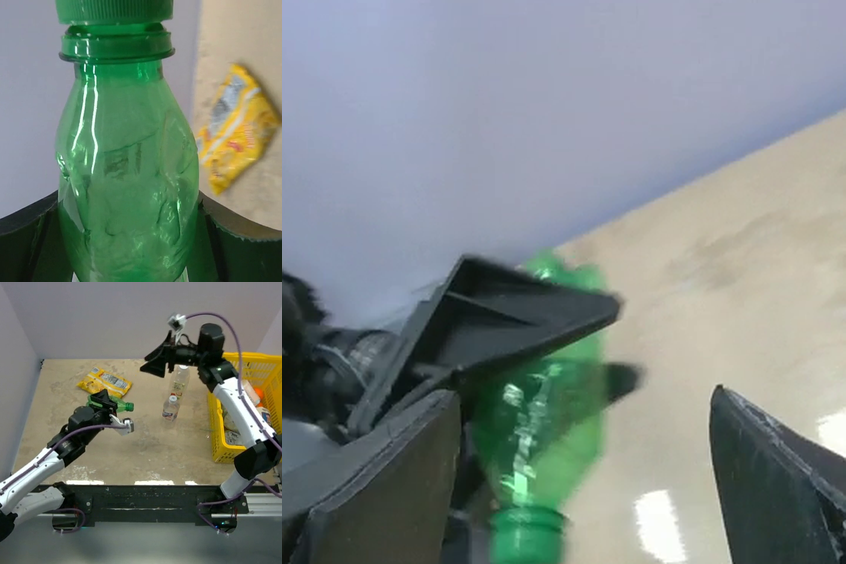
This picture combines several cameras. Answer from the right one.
the green bottle at pixel (545,411) observed depth: 10.8 inches.
lateral move to align with the green bottle at pixel (545,411): Left by 0.7 inches.
